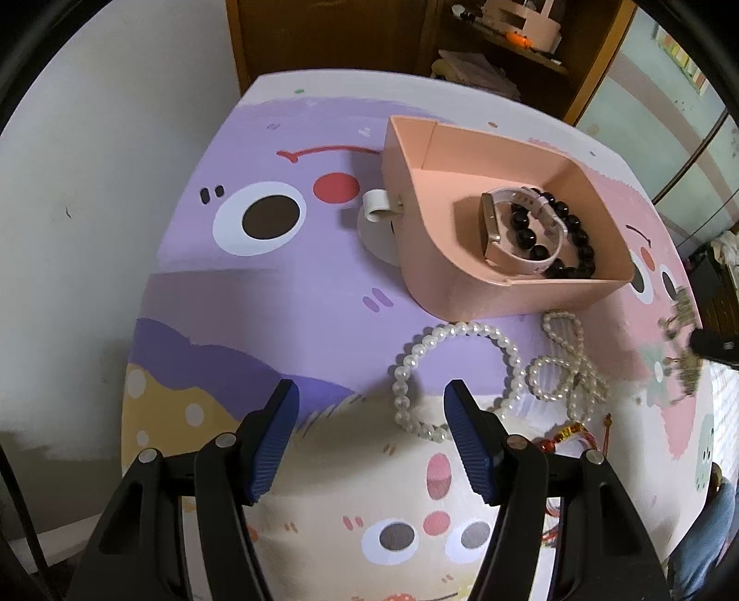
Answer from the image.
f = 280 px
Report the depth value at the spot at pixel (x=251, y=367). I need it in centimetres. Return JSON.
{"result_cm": 13.7}
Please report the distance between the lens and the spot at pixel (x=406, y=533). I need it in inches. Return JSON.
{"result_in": 4.4}
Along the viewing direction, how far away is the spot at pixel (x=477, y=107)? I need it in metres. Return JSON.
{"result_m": 0.266}
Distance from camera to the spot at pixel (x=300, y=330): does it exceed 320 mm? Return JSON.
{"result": false}
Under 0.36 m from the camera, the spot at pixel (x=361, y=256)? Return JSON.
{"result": true}
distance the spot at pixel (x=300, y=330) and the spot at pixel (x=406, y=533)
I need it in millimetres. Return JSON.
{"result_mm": 121}
